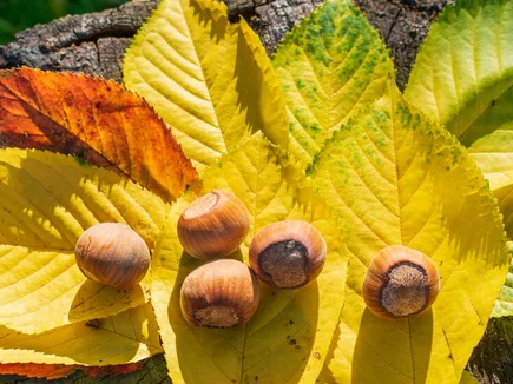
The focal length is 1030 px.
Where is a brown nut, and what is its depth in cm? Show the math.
Position in the image: (219, 295)
Edge pixels: (179, 304), (257, 285)
Size in the image = √((257 − 179)² + (304 − 285)²) = 80 px
Real size ≈ 1.9 cm
Distance from the camera = focal length × real size / size in the image = 1030 × 1.9 / 80 = 24.5 cm
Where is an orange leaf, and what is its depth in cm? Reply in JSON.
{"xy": [90, 126], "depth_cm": 26.3}
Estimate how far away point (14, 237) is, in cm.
25.8
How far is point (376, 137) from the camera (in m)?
0.248
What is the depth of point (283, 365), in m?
0.243
